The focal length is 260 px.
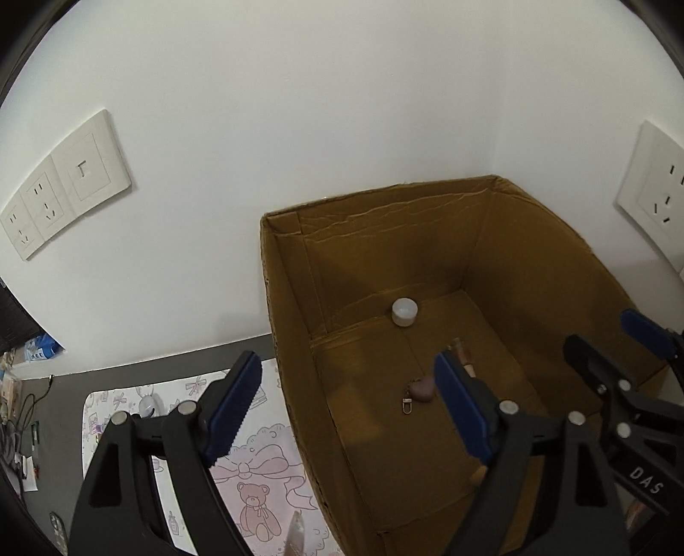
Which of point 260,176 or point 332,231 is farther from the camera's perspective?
point 332,231

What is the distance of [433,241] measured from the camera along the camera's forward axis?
1.033 feet

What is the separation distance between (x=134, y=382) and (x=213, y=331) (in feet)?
0.698

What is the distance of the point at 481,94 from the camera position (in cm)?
20.2

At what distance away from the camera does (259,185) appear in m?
0.228

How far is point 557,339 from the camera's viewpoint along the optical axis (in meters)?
0.230

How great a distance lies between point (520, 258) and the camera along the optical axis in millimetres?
269

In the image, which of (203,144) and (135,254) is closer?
(203,144)

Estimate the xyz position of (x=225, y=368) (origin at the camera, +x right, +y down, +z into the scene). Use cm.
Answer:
(-18.9, 13.2, 36.0)

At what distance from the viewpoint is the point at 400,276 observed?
0.345m

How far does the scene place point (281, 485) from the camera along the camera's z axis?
247 millimetres

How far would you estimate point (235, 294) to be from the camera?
1.050 ft

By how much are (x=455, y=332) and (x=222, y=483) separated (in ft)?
1.299

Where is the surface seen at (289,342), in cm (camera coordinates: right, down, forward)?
(-4.1, 4.1, 17.6)

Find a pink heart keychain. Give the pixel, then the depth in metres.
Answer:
[421,388], 0.296 metres

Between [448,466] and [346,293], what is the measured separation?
0.256 meters

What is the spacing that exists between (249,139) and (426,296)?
0.323 m

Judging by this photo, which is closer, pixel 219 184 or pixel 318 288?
pixel 219 184
